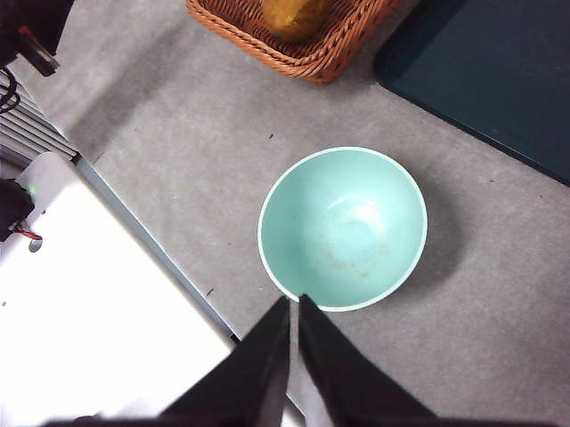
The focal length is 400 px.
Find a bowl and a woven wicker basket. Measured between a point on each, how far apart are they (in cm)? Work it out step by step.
Bowl: pixel (343, 224), depth: about 33.5 cm
Woven wicker basket: pixel (317, 60), depth: about 32.4 cm
Difference in the image plane: about 13.5 cm
Depth difference = 33.5 - 32.4 = 1.1 cm
Total distance = sqrt(difference in the image plane^2 + depth difference^2) = sqrt(13.5^2 + 1.1^2) = 13.5 cm
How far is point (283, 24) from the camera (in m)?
0.374
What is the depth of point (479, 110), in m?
0.326
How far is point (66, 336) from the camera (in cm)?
39.0
